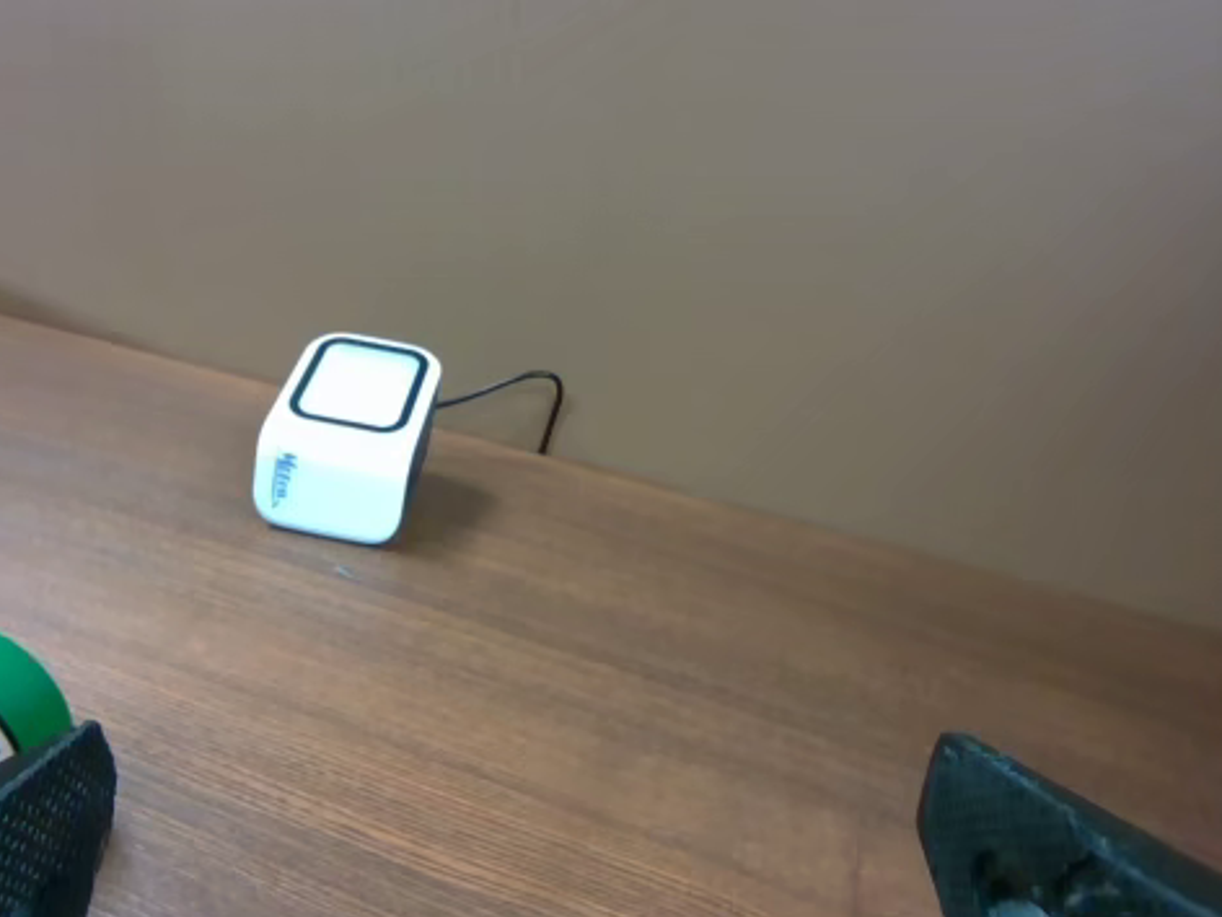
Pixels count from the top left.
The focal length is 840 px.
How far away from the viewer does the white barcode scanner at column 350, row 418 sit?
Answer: 496mm
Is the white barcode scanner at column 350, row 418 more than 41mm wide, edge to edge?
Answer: Yep
